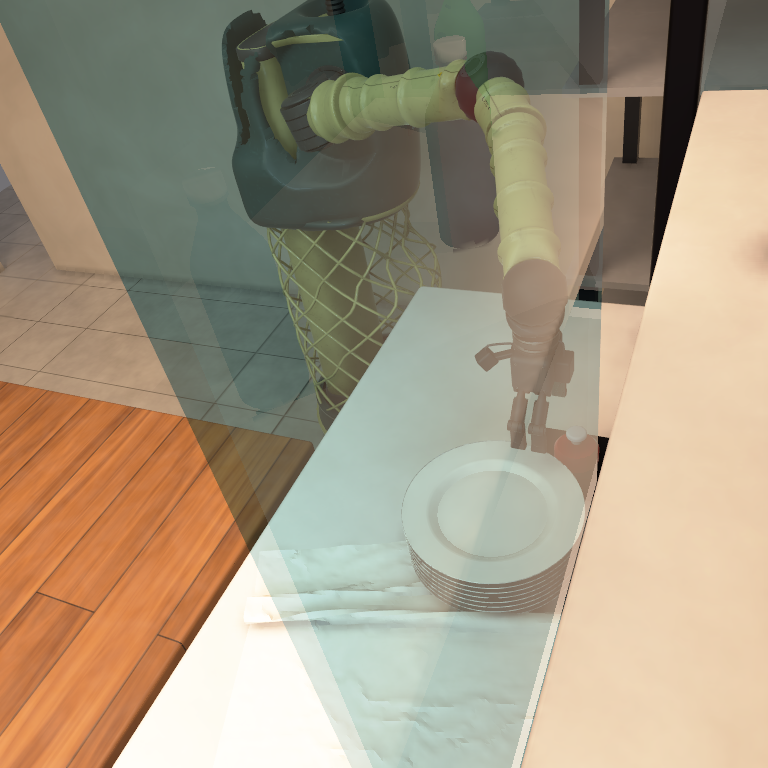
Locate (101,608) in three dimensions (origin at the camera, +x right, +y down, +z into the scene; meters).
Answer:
(-0.490, 0.389, 1.266)

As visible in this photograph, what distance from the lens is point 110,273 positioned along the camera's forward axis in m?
3.812

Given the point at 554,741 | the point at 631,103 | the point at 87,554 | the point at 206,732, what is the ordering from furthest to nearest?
the point at 631,103 > the point at 87,554 > the point at 206,732 > the point at 554,741

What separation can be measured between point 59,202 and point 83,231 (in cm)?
17.2

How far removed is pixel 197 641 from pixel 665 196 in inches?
39.91

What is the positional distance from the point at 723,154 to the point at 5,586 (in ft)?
4.485

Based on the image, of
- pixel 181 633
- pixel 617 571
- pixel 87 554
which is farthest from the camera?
pixel 87 554

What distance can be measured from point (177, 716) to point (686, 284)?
0.837 m

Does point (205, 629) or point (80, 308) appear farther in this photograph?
point (80, 308)

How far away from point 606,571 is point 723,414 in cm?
18.2

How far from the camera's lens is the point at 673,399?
60.7 centimetres

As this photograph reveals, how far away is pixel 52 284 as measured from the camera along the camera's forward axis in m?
3.852

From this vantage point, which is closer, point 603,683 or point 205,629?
point 603,683

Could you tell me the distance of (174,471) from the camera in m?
1.497

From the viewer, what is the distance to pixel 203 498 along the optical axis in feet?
4.675

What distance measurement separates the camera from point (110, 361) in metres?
3.205

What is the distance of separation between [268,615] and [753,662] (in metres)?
0.748

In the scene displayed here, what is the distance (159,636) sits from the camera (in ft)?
3.945

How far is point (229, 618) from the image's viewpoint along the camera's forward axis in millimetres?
1087

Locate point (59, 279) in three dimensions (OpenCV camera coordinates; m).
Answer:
(-1.725, -0.556, 3.882)

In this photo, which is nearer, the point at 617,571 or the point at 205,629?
the point at 617,571

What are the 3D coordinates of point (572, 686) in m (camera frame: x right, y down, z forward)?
(0.114, 0.182, 0.440)

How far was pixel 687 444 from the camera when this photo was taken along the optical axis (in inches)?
22.36
